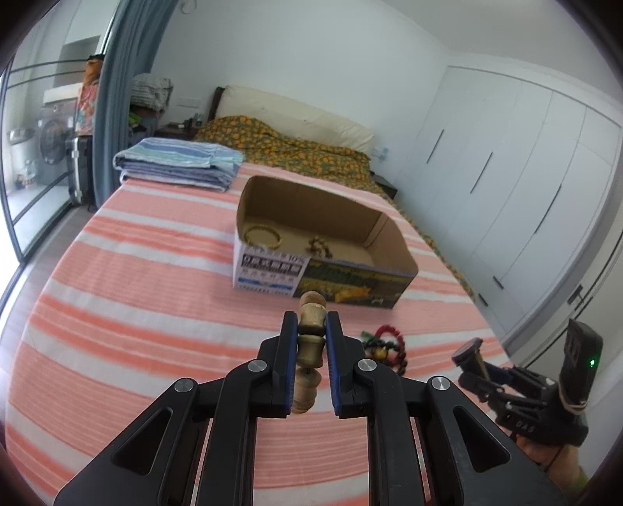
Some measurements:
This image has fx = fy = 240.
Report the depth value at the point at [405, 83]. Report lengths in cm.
Estimated at 212.2 cm.
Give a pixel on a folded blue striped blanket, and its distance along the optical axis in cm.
[177, 164], 46.1 cm
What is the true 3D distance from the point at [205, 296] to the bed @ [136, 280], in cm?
approx 10.2 cm
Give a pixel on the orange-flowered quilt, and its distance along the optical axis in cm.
[295, 146], 210.3 cm
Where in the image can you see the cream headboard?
[295, 116]
